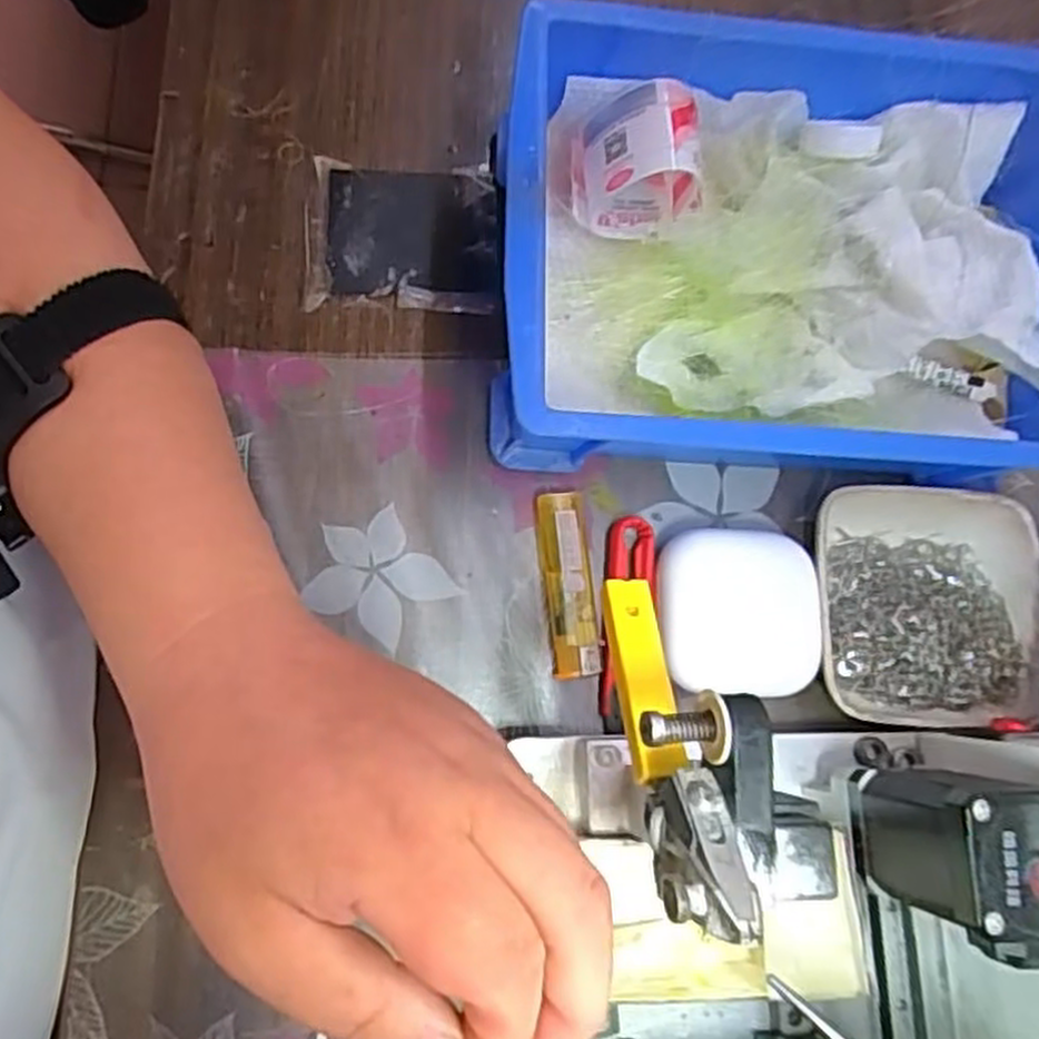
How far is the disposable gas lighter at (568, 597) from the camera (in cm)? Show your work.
Edge pixels: (554, 491), (579, 679)
Physical size ~ 8.0 cm
Size in the image = sqrt((579 - 554)**2 + (679 - 491)**2) = 190 px
Focal length ~ 860 px
Distance = focal length * physical size / size in the image = 860 * 8.0 / 190 = 36.2 cm
